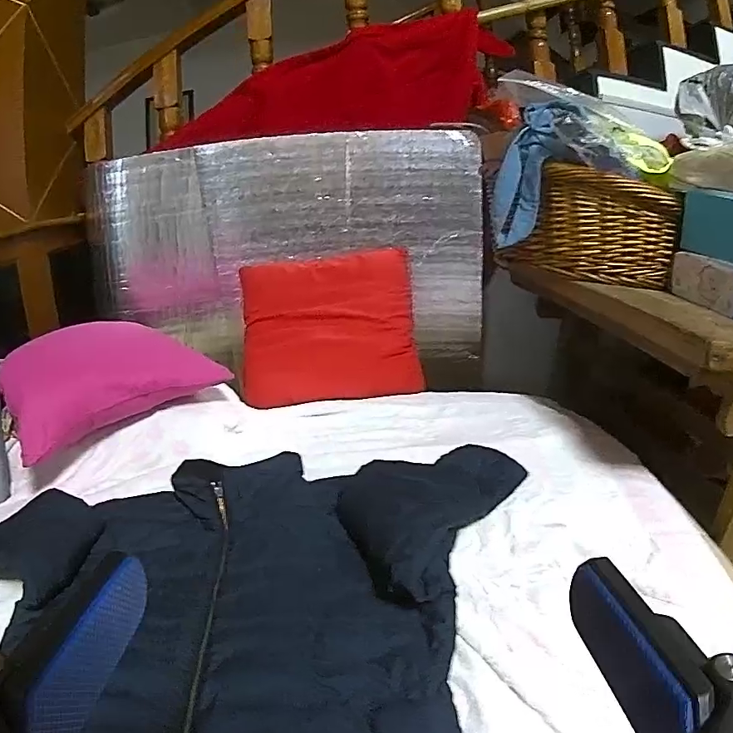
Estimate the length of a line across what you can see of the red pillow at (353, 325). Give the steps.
Physical span ≈ 36.6 cm
Edge pixels: (245, 337), (412, 319)
Span in pixels = √((412 − 245)² + (337 − 319)²) = 168 px
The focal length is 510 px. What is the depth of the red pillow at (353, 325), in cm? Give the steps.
Depth = focal length × physical span / span in pixels = 510 × 36.6 / 168 = 111.1 cm
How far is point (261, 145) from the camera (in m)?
1.056
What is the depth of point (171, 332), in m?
1.239
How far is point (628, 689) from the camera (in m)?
0.075
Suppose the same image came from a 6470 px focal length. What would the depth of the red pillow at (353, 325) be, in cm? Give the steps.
Depth = focal length × physical span / span in pixels = 6470 × 36.6 / 168 = 1409.5 cm
